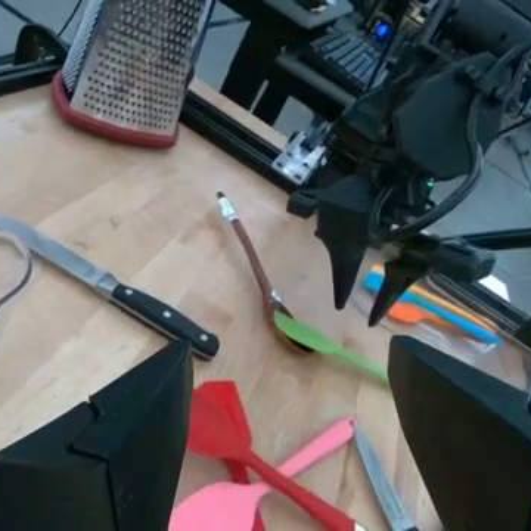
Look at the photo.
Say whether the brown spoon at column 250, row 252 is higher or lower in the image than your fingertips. higher
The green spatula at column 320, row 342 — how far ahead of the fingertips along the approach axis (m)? approximately 0.306 m
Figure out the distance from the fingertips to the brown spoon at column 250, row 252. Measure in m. approximately 0.396 m
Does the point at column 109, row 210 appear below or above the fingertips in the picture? above
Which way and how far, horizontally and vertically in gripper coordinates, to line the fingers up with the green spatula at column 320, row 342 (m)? right by 0.062 m / down by 0.163 m
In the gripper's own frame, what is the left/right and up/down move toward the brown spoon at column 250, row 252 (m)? left by 0.004 m / down by 0.099 m
